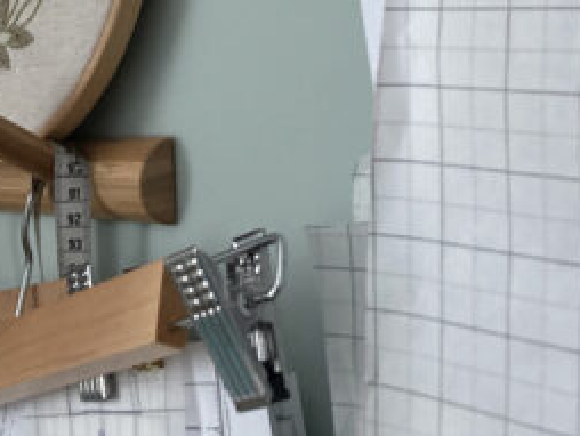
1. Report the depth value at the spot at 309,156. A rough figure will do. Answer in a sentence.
Judging by eye, the spot at 309,156 is 67 centimetres from the camera.
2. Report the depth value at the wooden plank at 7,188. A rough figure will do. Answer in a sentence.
Judging by eye, the wooden plank at 7,188 is 78 centimetres from the camera.
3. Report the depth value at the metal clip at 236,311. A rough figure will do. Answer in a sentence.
Judging by eye, the metal clip at 236,311 is 59 centimetres from the camera.
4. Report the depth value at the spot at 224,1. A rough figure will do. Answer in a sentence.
Judging by eye, the spot at 224,1 is 70 centimetres from the camera.
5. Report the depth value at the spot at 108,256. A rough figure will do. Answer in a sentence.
Judging by eye, the spot at 108,256 is 75 centimetres from the camera.
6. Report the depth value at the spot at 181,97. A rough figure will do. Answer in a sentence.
Judging by eye, the spot at 181,97 is 72 centimetres from the camera.
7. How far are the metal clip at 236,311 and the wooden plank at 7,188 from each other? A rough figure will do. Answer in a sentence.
Measured point to point, the metal clip at 236,311 and the wooden plank at 7,188 are 21 centimetres apart.
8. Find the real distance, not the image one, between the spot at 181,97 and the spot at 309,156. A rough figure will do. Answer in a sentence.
The direct distance between the spot at 181,97 and the spot at 309,156 works out to 7 centimetres.
